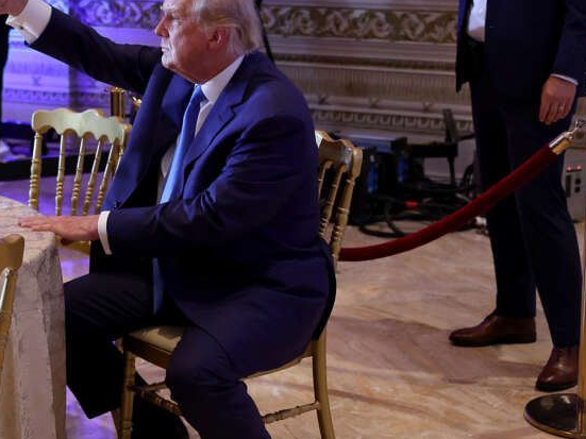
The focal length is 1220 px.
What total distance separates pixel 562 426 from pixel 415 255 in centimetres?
174

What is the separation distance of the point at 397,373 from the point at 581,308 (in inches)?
22.8

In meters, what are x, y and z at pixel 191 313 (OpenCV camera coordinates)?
(-0.22, 0.21, 2.71)

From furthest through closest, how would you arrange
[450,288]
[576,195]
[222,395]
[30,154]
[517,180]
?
1. [30,154]
2. [576,195]
3. [450,288]
4. [517,180]
5. [222,395]

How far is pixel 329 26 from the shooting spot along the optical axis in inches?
249

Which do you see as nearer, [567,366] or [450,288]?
[567,366]

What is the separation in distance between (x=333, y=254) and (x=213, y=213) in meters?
0.49

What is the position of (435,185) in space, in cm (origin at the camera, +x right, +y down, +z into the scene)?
(66, -16, 582)

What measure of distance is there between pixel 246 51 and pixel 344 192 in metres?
0.49

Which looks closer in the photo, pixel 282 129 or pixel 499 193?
pixel 282 129

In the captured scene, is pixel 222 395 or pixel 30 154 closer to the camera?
pixel 222 395

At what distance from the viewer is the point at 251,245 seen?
272 centimetres

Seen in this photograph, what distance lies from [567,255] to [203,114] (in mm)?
1422

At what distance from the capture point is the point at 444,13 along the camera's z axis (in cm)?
607

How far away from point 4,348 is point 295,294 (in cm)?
79

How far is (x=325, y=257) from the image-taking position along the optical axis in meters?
2.82

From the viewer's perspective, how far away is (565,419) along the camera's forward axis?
11.5ft

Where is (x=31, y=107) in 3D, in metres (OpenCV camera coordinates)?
(-1.55, -0.66, 7.12)

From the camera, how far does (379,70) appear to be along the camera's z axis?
628 cm

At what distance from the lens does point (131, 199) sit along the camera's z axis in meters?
2.95

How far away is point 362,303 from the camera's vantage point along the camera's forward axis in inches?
177

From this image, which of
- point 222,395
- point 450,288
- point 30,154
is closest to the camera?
point 222,395

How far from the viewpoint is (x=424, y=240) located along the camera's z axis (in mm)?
3577
